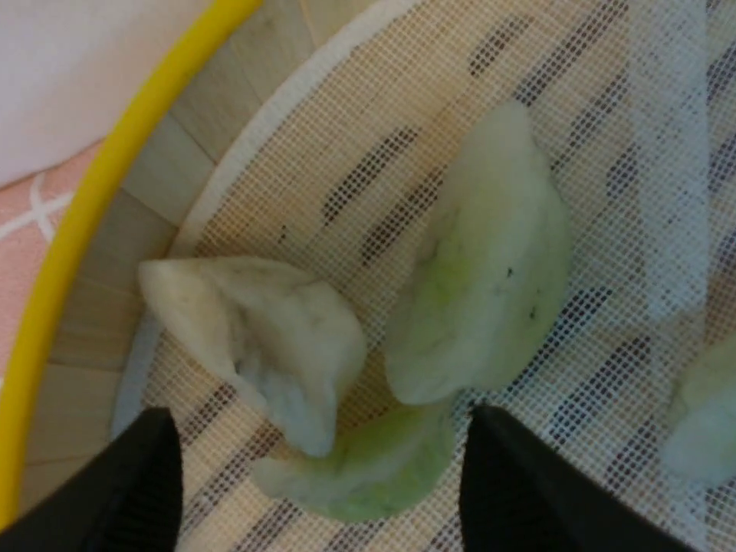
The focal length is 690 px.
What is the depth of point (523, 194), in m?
0.134
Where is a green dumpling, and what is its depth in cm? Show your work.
Pixel: (372, 468)
Edges: (350, 430), (384, 518)
Apparent size = √((384 − 350)² + (518 − 430)²) = 94 px
Physical size ≈ 1.8 cm
Distance from the camera = focal length × physical size ÷ apparent size = 690 × 1.8 ÷ 94 = 13.2 cm
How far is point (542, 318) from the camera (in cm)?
13.7
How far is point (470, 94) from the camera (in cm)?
15.0
